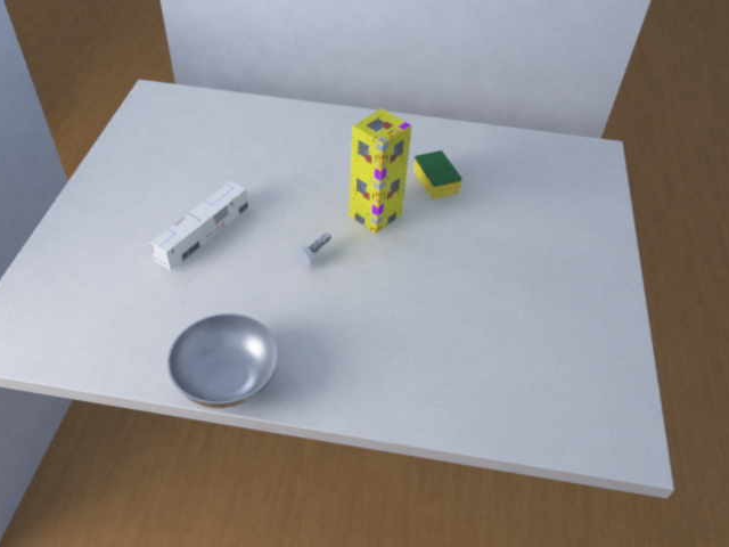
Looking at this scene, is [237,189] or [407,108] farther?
[407,108]

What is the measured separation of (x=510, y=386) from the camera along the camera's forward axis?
1023mm

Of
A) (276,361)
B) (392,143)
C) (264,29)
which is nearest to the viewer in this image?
(276,361)

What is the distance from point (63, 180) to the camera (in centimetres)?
177.6

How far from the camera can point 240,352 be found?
1.036m

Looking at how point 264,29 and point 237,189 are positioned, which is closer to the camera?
point 237,189

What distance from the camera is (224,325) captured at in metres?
1.034

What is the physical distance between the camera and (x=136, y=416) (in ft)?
6.482

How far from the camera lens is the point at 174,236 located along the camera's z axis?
3.736ft

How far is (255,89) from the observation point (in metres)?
1.730

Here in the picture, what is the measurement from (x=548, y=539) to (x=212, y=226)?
47.88 inches

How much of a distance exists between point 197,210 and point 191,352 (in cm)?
28.1

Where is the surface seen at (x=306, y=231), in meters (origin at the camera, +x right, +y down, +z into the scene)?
(-0.101, -0.073, 1.221)

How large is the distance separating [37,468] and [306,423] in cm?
123.4

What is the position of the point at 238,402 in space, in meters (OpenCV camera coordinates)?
(-0.169, 0.173, 0.934)

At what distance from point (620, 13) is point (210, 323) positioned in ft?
3.491

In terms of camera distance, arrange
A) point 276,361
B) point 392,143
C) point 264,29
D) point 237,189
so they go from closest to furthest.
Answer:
point 276,361 → point 392,143 → point 237,189 → point 264,29

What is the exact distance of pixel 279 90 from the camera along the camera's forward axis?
172.2 cm

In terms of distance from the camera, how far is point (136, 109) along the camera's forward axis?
144.1 cm

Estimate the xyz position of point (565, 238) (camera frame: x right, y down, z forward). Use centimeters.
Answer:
(35.6, -6.2, 123.7)

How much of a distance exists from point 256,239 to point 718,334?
1726 millimetres

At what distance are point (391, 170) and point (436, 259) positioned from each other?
0.563 ft

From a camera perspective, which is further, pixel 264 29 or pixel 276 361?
pixel 264 29
